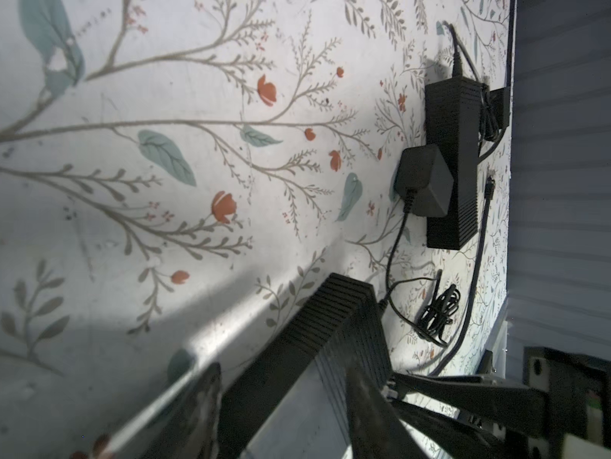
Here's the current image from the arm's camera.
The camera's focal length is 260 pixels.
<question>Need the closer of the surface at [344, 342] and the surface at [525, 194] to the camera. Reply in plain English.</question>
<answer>Of the surface at [344, 342] and the surface at [525, 194], the camera is closer to the surface at [344, 342].</answer>
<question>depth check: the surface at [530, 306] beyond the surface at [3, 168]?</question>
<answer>yes</answer>
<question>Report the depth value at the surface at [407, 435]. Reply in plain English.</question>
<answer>Along the camera's viewing axis, the surface at [407, 435] is 2.6 inches out.</answer>
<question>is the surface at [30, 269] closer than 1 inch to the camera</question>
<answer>no</answer>
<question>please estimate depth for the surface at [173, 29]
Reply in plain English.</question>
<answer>The surface at [173, 29] has a depth from the camera of 3.3 inches.</answer>
